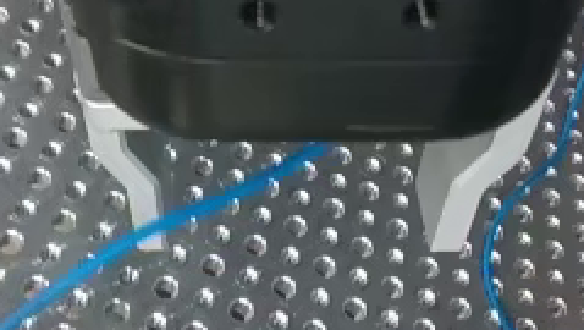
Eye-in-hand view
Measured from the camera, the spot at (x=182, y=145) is 12 inches away.
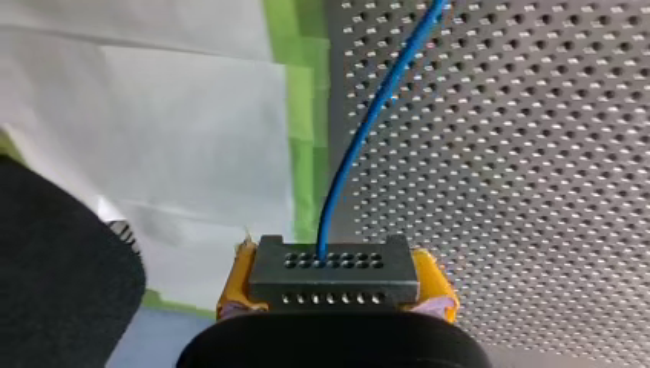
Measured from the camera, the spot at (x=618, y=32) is 14 inches away.
